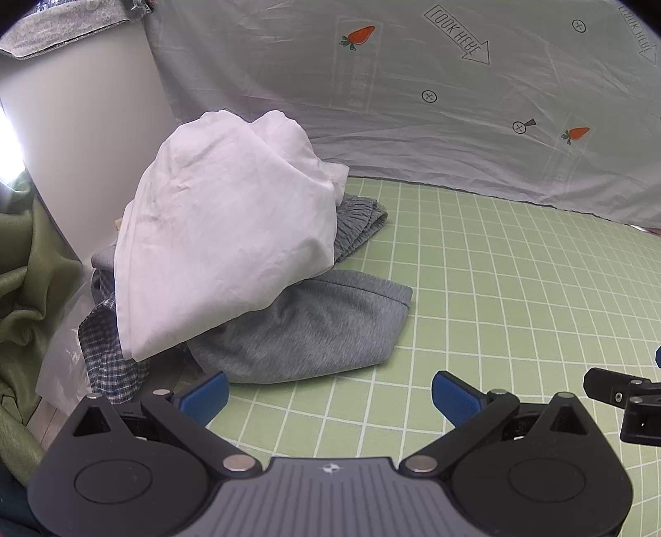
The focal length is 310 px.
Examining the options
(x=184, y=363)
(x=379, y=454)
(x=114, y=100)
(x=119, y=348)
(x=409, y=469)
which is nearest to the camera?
(x=409, y=469)

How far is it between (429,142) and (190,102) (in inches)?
21.44

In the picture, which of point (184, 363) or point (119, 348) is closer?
point (119, 348)

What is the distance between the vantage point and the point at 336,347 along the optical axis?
11.90 inches

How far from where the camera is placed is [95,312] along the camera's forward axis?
0.27 meters

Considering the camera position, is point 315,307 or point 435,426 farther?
point 315,307

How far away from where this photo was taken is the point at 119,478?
0.151ft

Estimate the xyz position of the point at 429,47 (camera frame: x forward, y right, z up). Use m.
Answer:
(0.398, 0.178, 0.448)

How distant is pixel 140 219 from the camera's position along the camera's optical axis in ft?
0.98

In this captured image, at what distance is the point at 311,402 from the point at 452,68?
59.1cm

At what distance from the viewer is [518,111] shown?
43.5 centimetres

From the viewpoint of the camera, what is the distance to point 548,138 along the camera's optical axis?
0.45 meters

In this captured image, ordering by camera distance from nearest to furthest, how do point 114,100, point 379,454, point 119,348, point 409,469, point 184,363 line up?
point 409,469 → point 379,454 → point 119,348 → point 184,363 → point 114,100

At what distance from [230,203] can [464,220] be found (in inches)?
15.47

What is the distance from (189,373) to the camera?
322mm

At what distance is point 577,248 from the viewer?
0.42 metres

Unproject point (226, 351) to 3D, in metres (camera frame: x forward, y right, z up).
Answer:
(0.289, -0.101, -0.051)

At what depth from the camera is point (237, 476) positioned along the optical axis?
0.06 meters

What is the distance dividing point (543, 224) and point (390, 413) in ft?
1.54

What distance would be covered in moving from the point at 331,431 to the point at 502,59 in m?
0.64

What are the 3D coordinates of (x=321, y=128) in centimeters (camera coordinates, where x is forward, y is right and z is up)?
(60.1, -1.8, 36.7)

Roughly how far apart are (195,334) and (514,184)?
25.09 inches

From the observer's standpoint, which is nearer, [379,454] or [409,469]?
[409,469]
